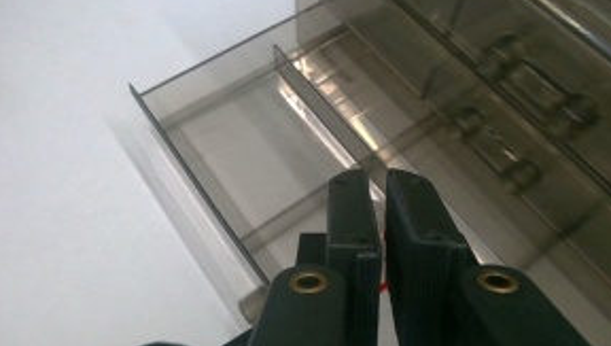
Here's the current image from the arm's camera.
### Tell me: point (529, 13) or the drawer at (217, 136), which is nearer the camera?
point (529, 13)

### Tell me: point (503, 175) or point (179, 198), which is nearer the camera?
point (503, 175)

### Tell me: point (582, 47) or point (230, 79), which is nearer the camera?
point (582, 47)

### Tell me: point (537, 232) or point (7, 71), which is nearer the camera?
point (537, 232)

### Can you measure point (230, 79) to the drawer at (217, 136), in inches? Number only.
1.3

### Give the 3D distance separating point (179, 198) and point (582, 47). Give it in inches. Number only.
6.2

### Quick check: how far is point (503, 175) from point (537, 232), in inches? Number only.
1.2

